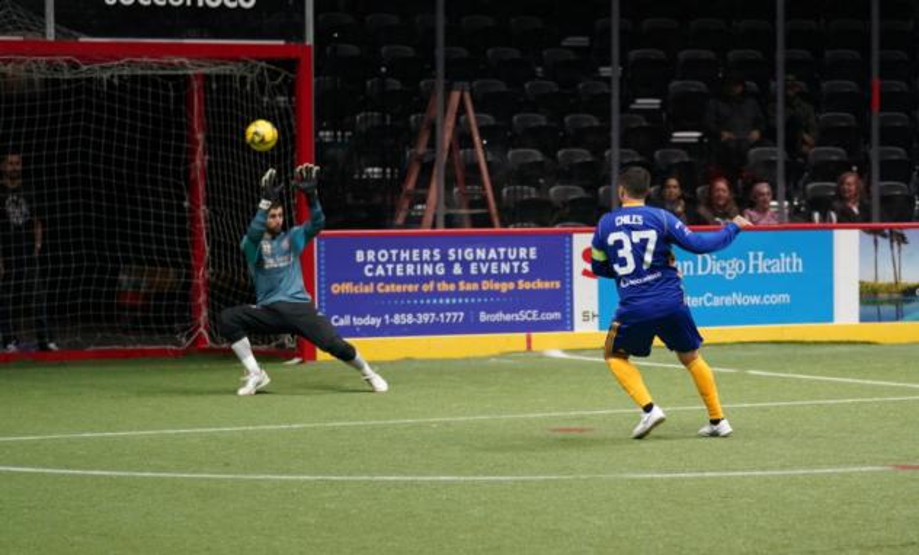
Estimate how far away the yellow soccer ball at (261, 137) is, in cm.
1513.3
